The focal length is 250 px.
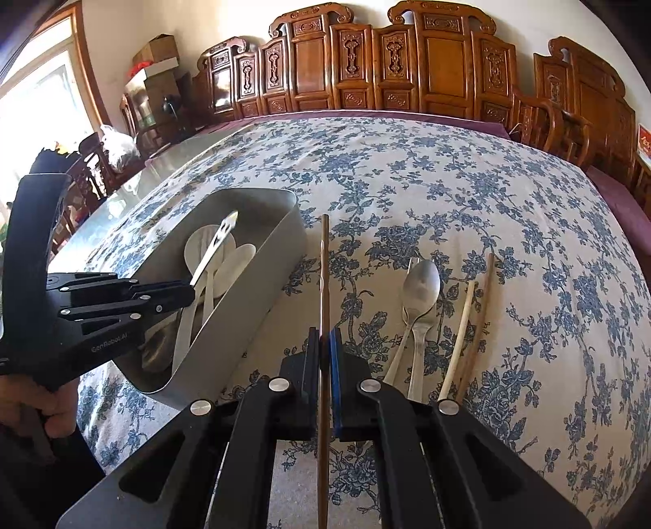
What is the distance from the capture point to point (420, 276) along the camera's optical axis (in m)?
0.190

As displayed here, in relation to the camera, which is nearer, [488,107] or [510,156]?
[510,156]

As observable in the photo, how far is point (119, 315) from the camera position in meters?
0.110

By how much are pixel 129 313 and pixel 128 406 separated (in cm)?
12.2

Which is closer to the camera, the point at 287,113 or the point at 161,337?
the point at 161,337

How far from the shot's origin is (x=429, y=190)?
0.928ft

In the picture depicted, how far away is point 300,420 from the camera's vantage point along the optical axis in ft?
0.221

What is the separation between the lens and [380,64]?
87.0 cm

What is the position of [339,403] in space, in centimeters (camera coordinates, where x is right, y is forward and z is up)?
(0.5, 7.4, -4.2)

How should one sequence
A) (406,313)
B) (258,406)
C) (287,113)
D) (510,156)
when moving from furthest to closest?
(287,113)
(510,156)
(406,313)
(258,406)

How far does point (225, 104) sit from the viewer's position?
53.59 inches

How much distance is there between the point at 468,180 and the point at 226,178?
1.303ft

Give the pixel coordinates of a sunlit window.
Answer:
[45,94]

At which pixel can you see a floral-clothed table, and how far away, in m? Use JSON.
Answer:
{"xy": [448, 195], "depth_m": 0.275}

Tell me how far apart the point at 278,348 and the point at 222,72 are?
1904 millimetres

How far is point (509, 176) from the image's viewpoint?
11.85 inches

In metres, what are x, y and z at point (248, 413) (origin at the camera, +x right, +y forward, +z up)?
(-0.023, 0.064, -0.041)

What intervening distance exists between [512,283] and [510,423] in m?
0.126

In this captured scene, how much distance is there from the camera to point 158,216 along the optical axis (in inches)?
14.52
